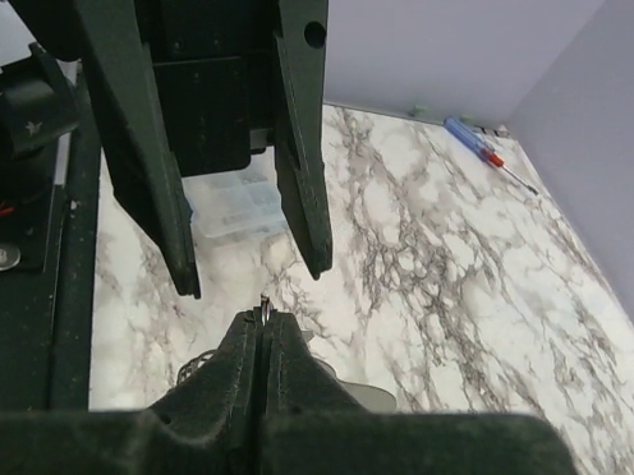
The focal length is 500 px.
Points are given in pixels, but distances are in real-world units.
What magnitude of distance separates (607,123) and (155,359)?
745 millimetres

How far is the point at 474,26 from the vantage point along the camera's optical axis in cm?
79.8

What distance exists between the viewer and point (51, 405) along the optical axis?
38.2cm

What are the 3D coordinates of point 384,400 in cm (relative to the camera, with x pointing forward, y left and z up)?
(49.2, -6.6, -16.1)

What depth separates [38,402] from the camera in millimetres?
376

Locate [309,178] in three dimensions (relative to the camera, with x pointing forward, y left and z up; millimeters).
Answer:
(164, 2, 19)

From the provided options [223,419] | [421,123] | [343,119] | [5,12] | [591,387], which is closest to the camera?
[223,419]

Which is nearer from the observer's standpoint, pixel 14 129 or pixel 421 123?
pixel 14 129

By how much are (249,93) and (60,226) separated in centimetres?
36.5

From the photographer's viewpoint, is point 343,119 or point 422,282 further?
point 343,119

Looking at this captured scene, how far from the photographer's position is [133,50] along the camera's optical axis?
15.6 cm

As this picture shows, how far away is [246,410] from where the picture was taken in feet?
0.249

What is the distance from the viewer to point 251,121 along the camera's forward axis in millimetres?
207

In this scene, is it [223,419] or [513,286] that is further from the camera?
[513,286]

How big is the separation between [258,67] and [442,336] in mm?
452

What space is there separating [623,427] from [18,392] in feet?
2.097

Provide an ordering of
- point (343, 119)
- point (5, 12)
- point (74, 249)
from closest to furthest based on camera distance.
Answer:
point (5, 12) < point (74, 249) < point (343, 119)

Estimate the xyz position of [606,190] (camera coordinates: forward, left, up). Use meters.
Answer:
(0.786, -0.442, 0.071)

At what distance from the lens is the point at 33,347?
399 millimetres

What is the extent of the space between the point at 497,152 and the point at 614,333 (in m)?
0.349

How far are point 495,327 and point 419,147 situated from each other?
1.039 feet

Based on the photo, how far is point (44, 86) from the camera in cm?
39.2

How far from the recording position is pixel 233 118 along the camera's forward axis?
20.4 cm
